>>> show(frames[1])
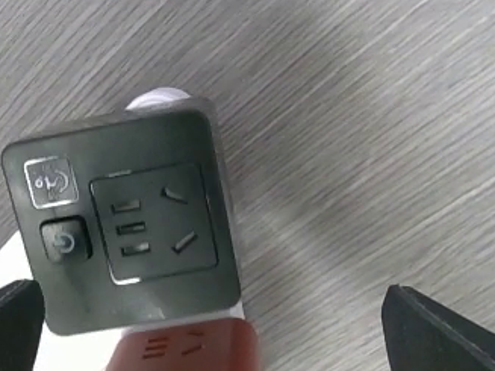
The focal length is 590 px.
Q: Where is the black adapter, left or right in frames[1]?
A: Left.
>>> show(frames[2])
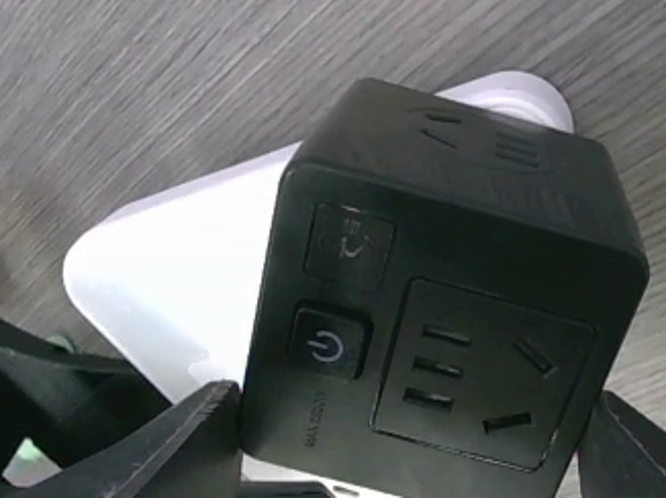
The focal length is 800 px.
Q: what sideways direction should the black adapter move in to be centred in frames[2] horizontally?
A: Left.
